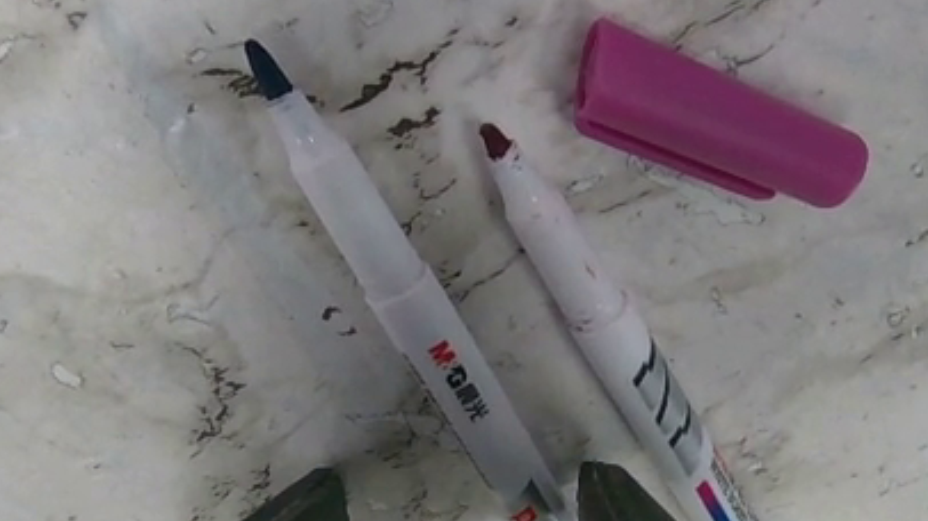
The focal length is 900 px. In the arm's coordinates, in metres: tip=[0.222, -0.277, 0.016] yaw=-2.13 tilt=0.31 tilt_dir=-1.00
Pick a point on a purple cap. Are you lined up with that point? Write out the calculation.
Purple cap: pixel (723, 140)
Spot straight below the gripper: (456, 467)
Offset right in the picture: about 0.035 m
Offset up in the picture: about 0.059 m
Picture right, in the arm's axes = (cos(yaw), sin(yaw)) = (cos(-2.13), sin(-2.13)) = (-0.531, -0.848)
Picture up, in the arm's axes = (-sin(yaw), cos(yaw)) = (0.848, -0.531)
Move = offset right * picture right + offset up * picture up = 0.035 * (-0.531, -0.848) + 0.059 * (0.848, -0.531) = (0.031, -0.061) m
New position = tip + move = (0.222, -0.277) + (0.031, -0.061) = (0.253, -0.338) m
Length of the move = sqrt(0.031^2 + (-0.061)^2) = 0.068 m
Lined up (within 0.02 m)? 0.068 >= 0.02, so no
